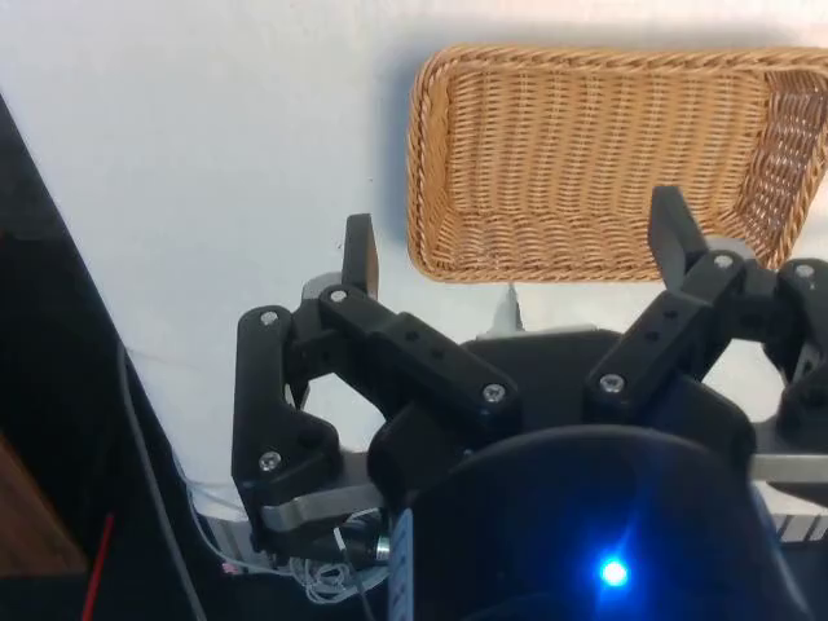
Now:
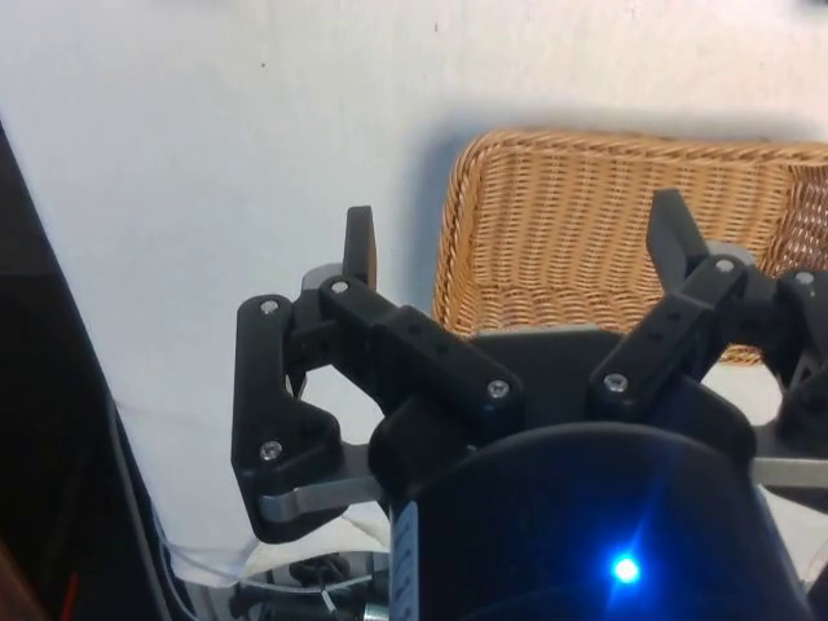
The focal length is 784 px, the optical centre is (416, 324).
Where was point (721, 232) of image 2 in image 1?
[700, 148]
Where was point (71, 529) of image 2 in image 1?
[106, 475]
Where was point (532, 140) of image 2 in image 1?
[490, 53]
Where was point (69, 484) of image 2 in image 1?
[103, 433]
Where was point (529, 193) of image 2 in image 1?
[501, 114]
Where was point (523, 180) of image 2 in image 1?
[493, 101]
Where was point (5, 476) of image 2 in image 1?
[45, 428]
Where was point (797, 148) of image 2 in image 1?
[766, 51]
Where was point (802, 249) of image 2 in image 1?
[783, 161]
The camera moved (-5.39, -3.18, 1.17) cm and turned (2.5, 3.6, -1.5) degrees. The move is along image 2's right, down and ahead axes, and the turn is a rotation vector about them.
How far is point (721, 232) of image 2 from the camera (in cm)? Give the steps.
In image 1: (700, 148)
Lens distortion: small
With the camera's turn undone = (700, 148) rotated by (-2.5, -3.6, 1.5) degrees = (647, 193)
Shift in x = 647 - 721 = -74 px
Pixels from centre = 647 - 416 = 231 px
Depth = (focal length * move right - pixels from centre * move ahead) / shift = (784 * (-5.39) - 231 * 1.17) / (-74) = (-4225.76 - 270.27) / (-74) = -4496.03 / (-74) = 60.8 cm
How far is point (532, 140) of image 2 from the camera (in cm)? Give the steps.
In image 1: (490, 53)
Lens distortion: small
With the camera's turn undone = (490, 53) rotated by (-2.5, -3.6, 1.5) degrees = (446, 93)
Shift in x = 446 - 532 = -86 px
Pixels from centre = 446 - 416 = 30 px
Depth = (focal length * move right - pixels from centre * move ahead) / shift = (784 * (-5.39) - 30 * 1.17) / (-86) = (-4225.76 - 35.1) / (-86) = -4260.86 / (-86) = 49.5 cm
